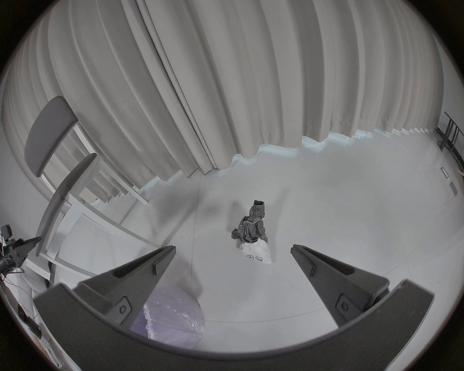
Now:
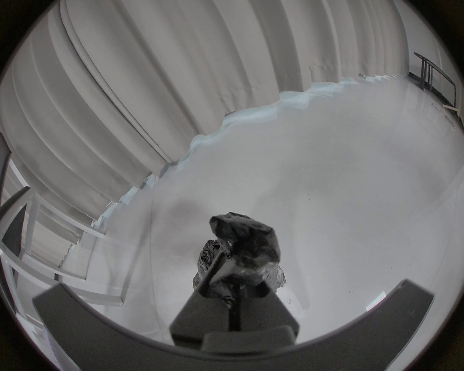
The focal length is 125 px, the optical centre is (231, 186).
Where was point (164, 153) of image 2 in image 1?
[214, 161]
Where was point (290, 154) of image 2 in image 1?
[291, 188]
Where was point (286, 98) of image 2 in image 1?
[306, 143]
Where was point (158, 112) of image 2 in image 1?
[220, 136]
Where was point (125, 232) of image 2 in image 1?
[172, 205]
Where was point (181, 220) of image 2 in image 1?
[220, 207]
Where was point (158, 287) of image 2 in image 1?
[197, 241]
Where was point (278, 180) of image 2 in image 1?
[279, 201]
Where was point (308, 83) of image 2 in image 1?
[325, 135]
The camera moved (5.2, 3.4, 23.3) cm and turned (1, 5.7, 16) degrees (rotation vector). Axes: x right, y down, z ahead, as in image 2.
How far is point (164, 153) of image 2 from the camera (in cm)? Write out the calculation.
Same point in image 1: (214, 161)
Lens distortion: too large to triangulate
Estimated depth ≈ 39.6 cm
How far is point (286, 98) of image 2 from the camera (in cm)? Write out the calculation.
Same point in image 1: (306, 143)
Lens distortion: too large to triangulate
Estimated depth ≈ 42.8 cm
